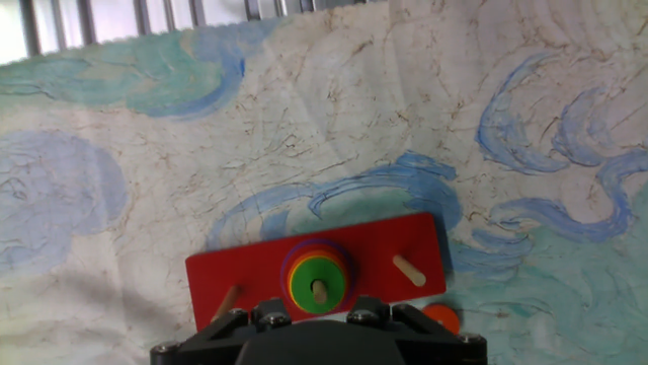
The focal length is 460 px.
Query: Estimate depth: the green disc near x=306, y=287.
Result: 291 millimetres.
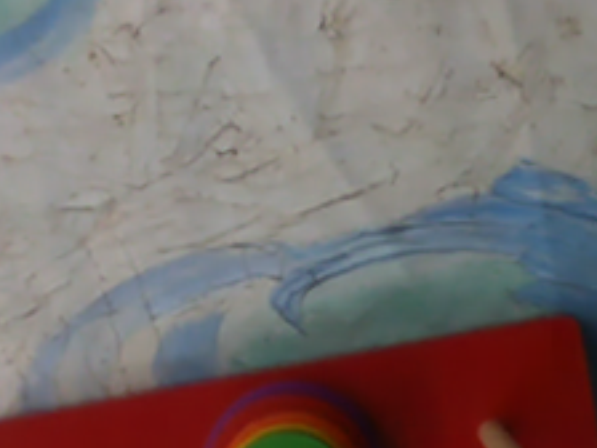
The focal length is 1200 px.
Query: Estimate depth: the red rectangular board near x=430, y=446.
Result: 345 millimetres.
